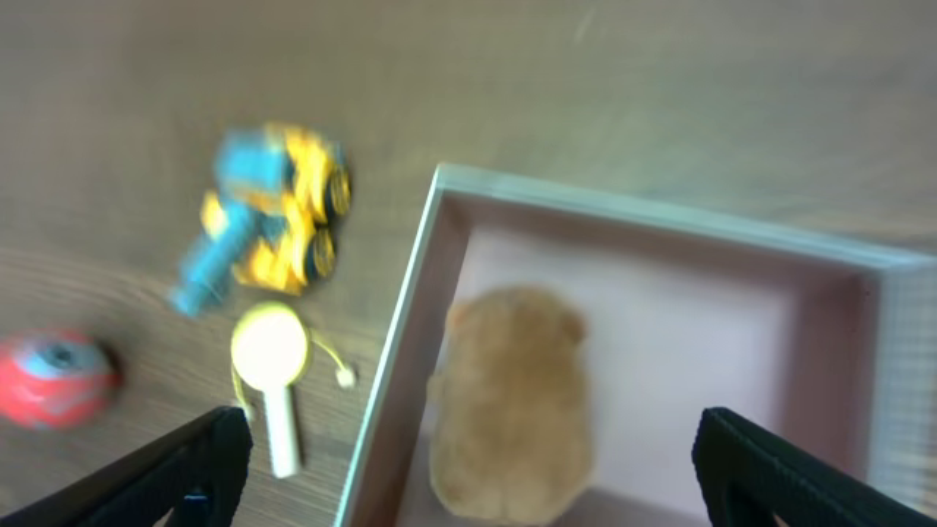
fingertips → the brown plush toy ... 0.117 m.
